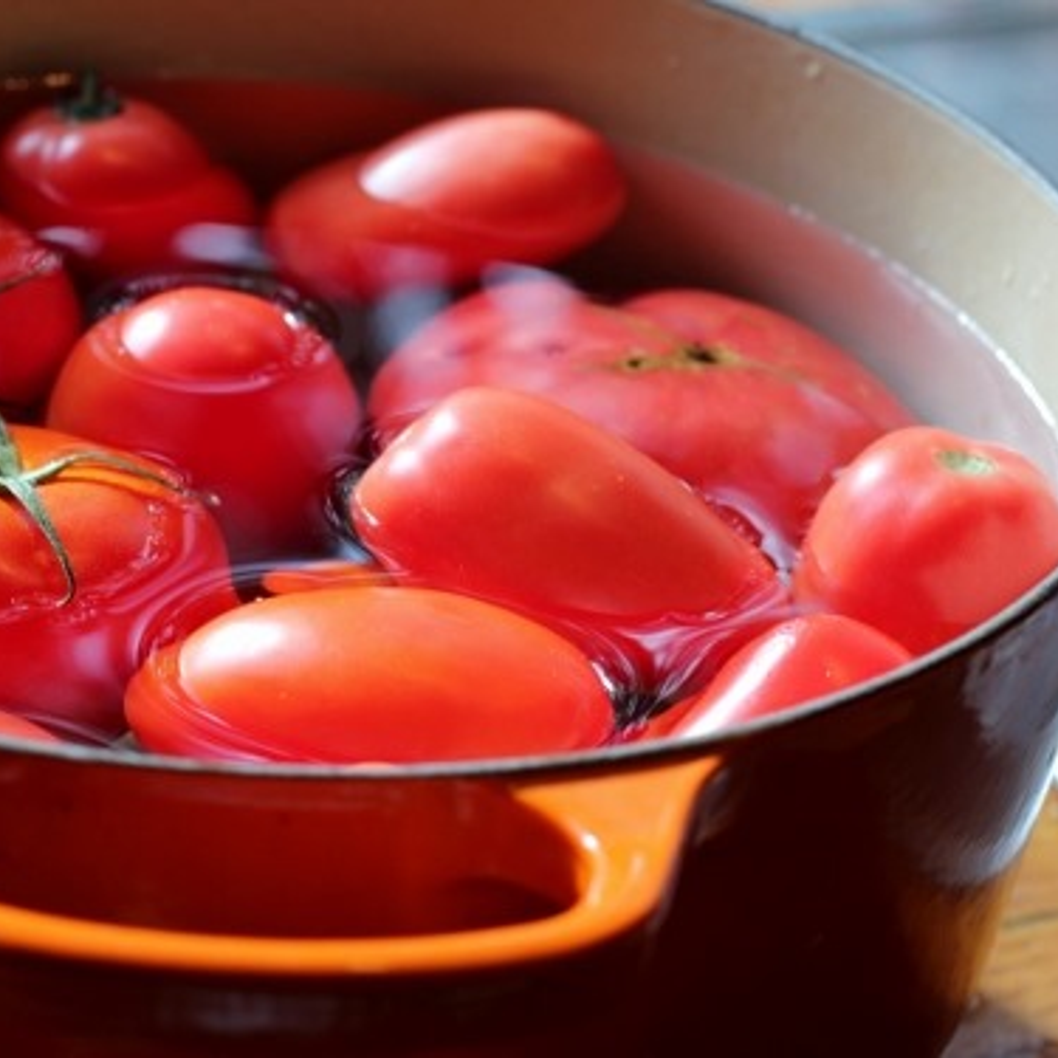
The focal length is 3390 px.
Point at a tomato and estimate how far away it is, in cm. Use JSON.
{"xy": [664, 385], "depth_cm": 59.2}
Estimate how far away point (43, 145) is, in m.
0.651
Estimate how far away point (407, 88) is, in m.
0.685
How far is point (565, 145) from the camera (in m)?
0.646
